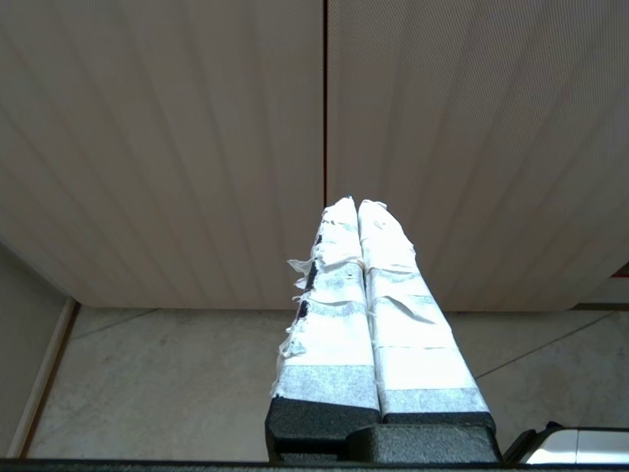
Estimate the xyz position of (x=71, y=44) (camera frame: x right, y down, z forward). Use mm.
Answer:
(-179, -141, 318)

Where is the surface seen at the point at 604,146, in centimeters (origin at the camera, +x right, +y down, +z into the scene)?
(27.0, -8.3, 39.3)

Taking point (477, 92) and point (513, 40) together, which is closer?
point (513, 40)

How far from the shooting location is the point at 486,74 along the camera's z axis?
1.088 ft

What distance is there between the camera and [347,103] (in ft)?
1.17

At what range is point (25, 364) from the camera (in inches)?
26.27

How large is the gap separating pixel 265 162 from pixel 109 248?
0.926 feet

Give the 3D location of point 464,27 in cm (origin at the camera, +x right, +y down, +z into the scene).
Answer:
(10.5, -14.6, 30.0)

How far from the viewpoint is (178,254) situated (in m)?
0.58

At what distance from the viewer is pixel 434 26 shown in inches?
11.79

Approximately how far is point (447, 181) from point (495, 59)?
0.468 ft

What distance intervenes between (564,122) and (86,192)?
1.575 feet

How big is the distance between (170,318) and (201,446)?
23.2 cm

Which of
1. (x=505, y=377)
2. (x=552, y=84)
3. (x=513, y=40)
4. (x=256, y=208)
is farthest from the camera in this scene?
(x=505, y=377)

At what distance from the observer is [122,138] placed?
398mm

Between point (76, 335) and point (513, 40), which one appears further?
point (76, 335)

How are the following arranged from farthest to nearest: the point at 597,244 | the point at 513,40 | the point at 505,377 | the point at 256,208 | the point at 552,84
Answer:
the point at 505,377 > the point at 597,244 > the point at 256,208 > the point at 552,84 > the point at 513,40

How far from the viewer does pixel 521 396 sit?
0.69m

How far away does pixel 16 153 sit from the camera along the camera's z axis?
421 mm

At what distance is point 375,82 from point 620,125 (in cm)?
22.5

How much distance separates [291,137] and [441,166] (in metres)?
0.15

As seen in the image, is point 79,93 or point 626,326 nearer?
point 79,93

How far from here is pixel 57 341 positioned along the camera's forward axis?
735 millimetres
